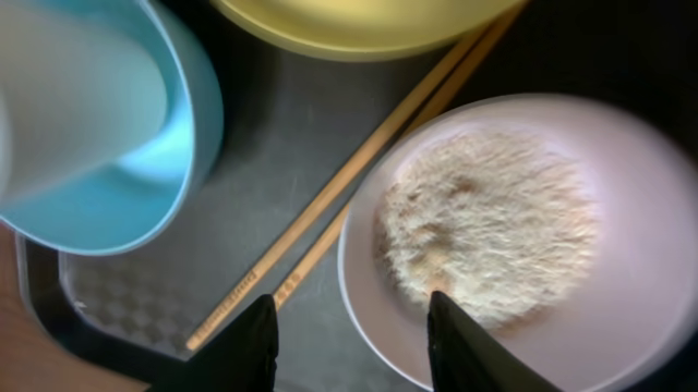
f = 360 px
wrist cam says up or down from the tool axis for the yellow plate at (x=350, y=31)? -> up
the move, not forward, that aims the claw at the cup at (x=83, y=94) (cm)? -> left 8.7 and up 5.3
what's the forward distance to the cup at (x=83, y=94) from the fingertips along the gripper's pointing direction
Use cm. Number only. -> 4.7
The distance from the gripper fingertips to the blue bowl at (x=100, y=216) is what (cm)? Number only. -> 13.8
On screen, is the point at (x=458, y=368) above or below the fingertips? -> below
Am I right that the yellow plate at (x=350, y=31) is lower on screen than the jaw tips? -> no
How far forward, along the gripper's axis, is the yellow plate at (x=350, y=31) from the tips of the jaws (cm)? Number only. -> 9.0
